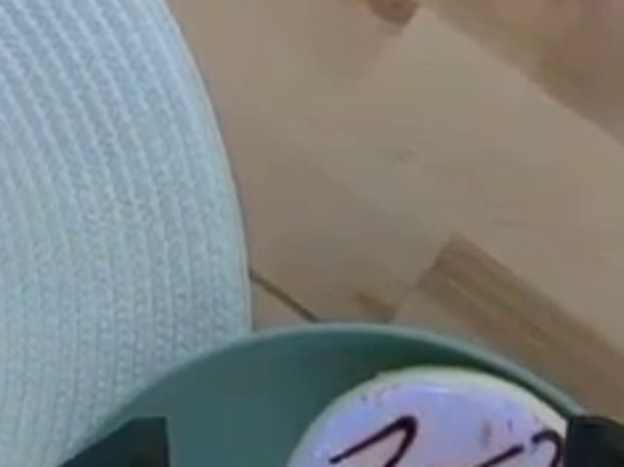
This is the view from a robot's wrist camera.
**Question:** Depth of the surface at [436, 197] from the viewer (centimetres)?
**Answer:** 23.8

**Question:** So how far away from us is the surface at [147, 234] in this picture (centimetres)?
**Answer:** 24.4

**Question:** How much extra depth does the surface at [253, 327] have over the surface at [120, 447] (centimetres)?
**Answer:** 14.7

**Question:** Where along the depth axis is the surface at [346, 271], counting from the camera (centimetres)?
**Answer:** 24.0

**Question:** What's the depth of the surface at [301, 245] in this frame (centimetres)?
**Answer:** 24.1

